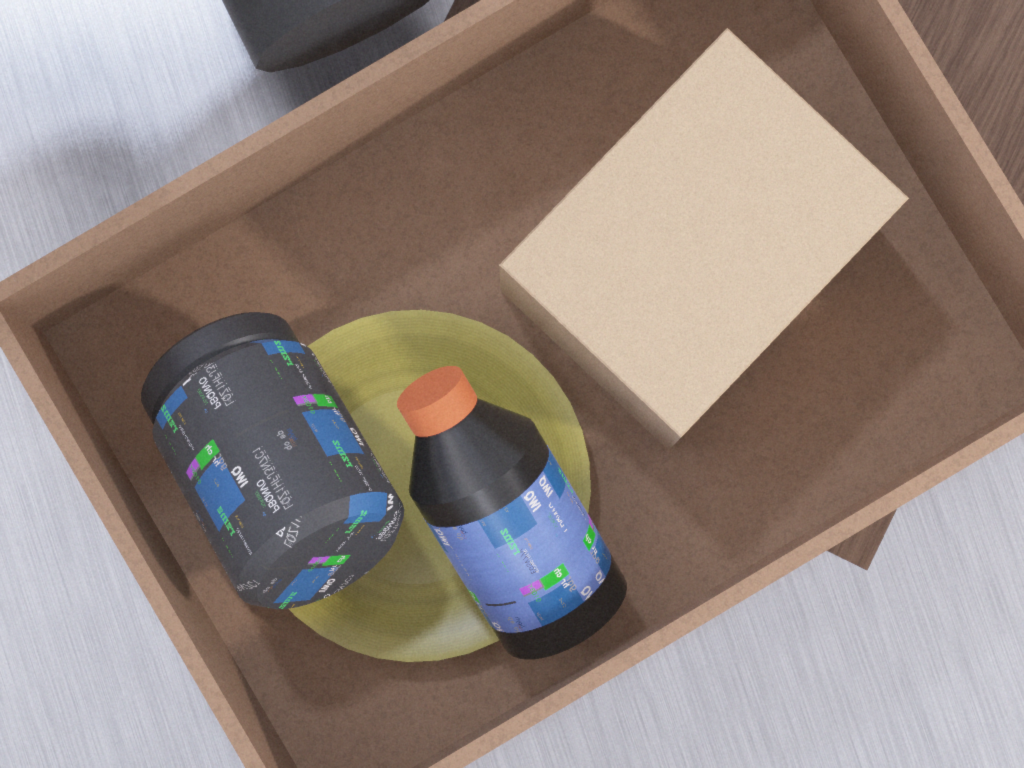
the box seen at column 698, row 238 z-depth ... 1.2 m
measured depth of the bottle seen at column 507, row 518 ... 1.2 m
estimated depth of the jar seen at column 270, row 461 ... 1.2 m
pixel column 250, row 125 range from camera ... 1.3 m
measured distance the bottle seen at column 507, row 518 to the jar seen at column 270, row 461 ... 0.1 m
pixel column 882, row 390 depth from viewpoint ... 1.3 m
